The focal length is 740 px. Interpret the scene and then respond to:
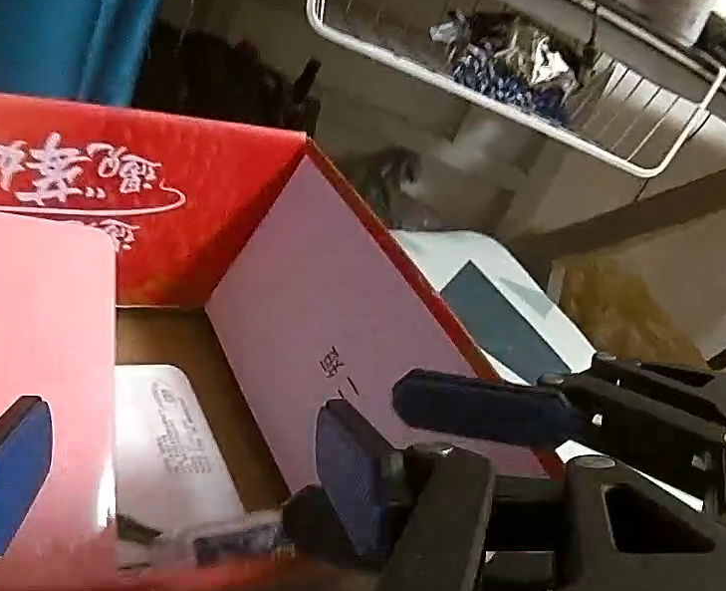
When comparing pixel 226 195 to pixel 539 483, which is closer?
pixel 539 483

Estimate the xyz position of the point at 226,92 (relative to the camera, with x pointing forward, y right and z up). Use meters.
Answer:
(0.867, -0.161, 0.246)

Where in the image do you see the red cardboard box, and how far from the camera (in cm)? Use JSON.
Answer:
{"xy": [37, 163], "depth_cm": 30.4}

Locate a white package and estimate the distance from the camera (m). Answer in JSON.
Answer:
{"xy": [176, 433], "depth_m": 0.329}

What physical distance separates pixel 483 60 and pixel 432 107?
539mm

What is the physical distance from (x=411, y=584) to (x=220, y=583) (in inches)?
4.02

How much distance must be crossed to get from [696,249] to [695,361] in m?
0.288

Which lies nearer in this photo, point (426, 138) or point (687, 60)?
point (687, 60)

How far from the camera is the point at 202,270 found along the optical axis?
1.293 ft

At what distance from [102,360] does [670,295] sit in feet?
4.407

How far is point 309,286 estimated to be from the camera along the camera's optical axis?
0.357 meters

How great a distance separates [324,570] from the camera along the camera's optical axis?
0.179 m

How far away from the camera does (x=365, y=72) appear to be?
1.076 metres

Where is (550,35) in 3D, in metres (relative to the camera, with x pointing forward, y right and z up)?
(0.626, 0.177, 0.225)

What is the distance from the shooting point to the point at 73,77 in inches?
15.72

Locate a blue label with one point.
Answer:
(231,542)

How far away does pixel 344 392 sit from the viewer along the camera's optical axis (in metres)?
0.328

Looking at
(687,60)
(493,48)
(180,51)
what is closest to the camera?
(687,60)

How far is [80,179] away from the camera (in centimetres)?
32.0

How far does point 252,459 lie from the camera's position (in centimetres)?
34.5
